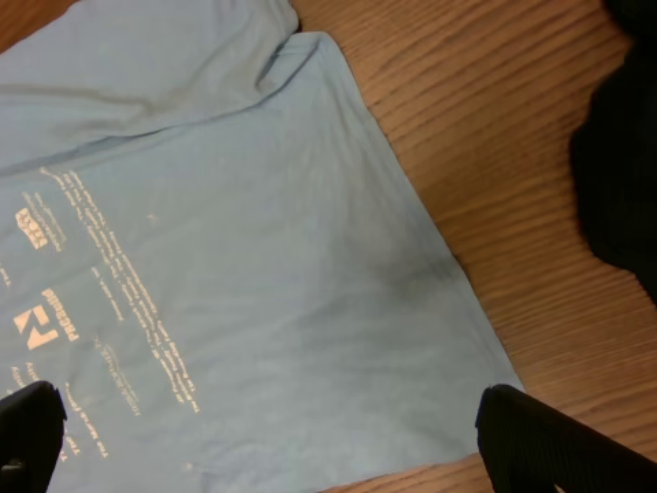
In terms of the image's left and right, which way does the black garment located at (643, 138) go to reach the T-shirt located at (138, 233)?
left
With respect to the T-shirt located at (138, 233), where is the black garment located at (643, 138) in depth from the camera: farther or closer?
closer
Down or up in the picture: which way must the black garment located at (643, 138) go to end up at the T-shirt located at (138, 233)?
down
